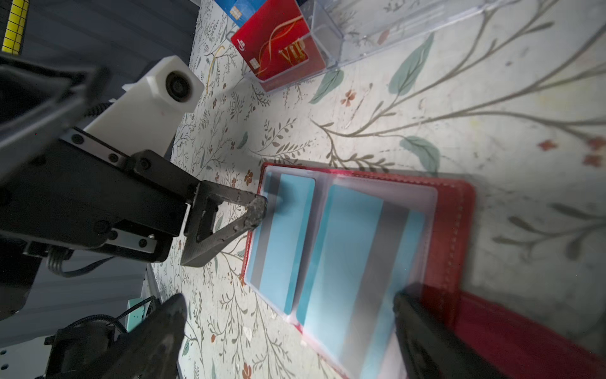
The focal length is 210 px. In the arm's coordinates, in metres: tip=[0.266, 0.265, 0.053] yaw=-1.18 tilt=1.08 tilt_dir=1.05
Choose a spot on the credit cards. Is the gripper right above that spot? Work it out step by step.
Credit cards: at (285, 230)
Going straight down, the gripper lands at: (339, 296)
Error right in the picture ≈ -0.040 m
Error up in the picture ≈ 0.036 m
Picture right, in the arm's axes = (cos(yaw), sin(yaw)) = (cos(-1.18), sin(-1.18)) = (0.381, -0.925)
Picture up, in the arm's axes = (-sin(yaw), cos(yaw)) = (0.925, 0.381)
Move = error right · picture right + error up · picture up = -0.040 · (0.381, -0.925) + 0.036 · (0.925, 0.381) = (0.018, 0.051) m
Goal = tip + move = (0.266, 0.265) + (0.018, 0.051) = (0.284, 0.316) m
Length of the move = √(0.018² + 0.051²) = 0.054 m
Lined up (within 0.02 m)? 0.054 ≥ 0.02, so no
